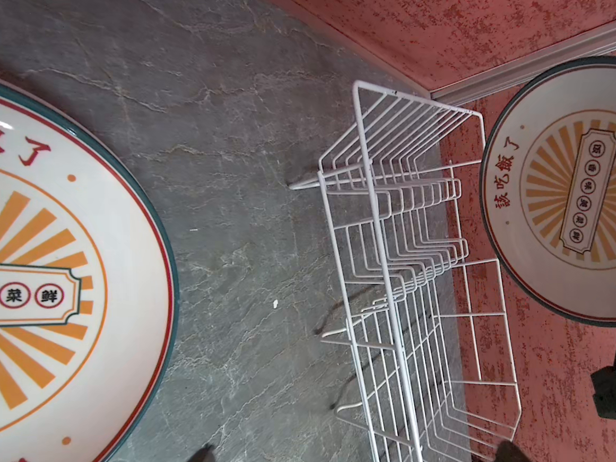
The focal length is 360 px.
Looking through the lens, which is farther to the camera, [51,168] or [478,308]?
[478,308]

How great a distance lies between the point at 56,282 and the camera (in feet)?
0.720

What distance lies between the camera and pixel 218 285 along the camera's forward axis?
0.301m

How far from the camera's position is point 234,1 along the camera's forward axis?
0.351 metres

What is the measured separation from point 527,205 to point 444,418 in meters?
0.402

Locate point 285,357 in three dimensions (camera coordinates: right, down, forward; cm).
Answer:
(-1.9, 11.3, 34.0)

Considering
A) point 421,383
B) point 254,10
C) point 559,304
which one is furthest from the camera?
point 421,383

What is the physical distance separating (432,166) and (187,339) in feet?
1.695

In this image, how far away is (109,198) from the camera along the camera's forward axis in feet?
0.771

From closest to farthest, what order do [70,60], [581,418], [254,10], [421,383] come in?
[70,60] → [254,10] → [421,383] → [581,418]

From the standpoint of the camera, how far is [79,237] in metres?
0.231

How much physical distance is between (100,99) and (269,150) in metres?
0.139

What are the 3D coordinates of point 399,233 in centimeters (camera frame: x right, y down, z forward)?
(14.0, 0.5, 52.5)

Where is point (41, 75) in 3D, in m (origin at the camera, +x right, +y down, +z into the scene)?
(-0.153, -0.084, 0.240)

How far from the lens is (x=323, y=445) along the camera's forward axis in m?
0.360

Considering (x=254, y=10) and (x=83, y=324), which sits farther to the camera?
(x=254, y=10)

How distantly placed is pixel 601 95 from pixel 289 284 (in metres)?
0.294

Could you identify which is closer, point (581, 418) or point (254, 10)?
point (254, 10)

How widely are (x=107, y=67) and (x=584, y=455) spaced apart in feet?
2.816

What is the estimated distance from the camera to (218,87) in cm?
32.7

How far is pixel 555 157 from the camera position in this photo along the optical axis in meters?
0.290

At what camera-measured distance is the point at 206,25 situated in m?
0.326

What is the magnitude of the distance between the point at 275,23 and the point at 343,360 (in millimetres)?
341
